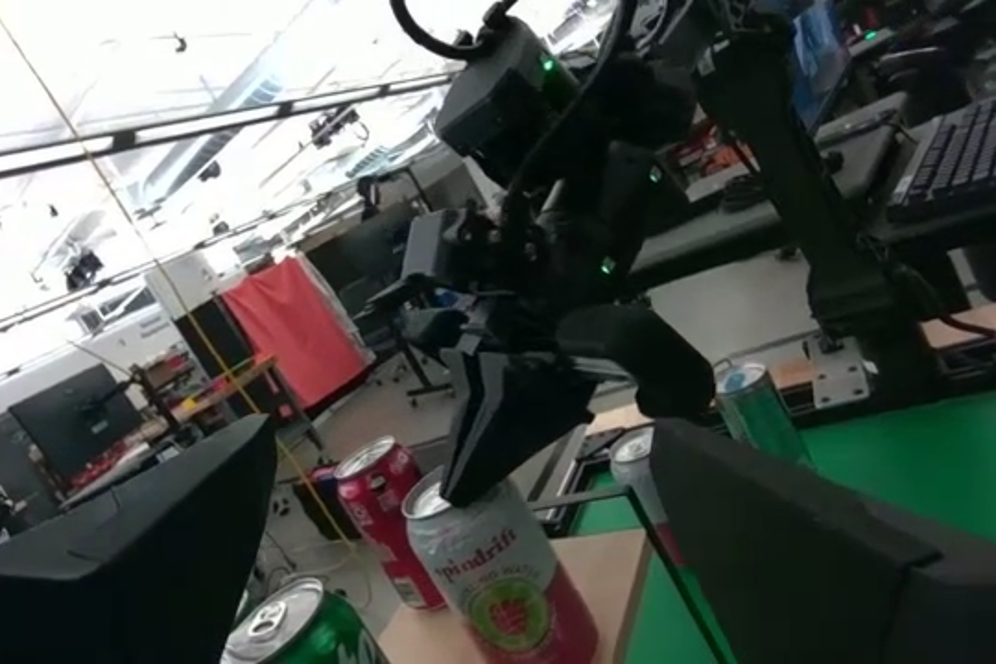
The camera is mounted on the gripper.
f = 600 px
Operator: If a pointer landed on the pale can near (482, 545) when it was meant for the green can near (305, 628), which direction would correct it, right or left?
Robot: left
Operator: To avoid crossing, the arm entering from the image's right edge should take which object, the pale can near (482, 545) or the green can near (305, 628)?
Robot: the pale can
